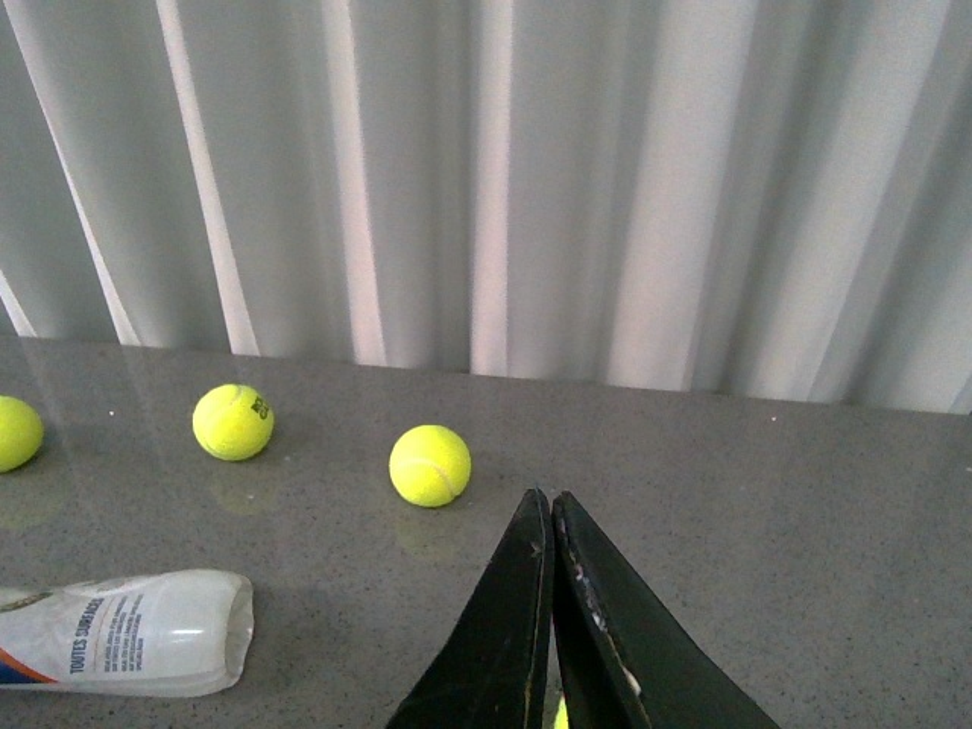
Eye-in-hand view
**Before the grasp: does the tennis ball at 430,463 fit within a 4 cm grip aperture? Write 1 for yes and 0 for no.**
0

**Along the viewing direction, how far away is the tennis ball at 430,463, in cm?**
48.7 cm

